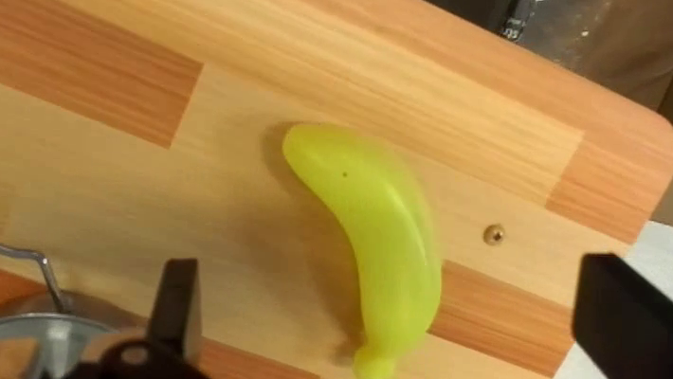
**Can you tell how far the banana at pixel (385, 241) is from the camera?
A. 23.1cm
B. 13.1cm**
A.

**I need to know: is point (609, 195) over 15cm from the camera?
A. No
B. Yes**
B.

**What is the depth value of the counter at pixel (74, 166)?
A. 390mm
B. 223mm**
B.

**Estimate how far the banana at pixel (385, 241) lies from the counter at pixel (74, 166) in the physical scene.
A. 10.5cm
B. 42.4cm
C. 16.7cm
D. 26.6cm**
A.

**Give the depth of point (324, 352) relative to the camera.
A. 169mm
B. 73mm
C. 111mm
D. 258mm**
D.

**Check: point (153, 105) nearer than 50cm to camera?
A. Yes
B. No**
A.

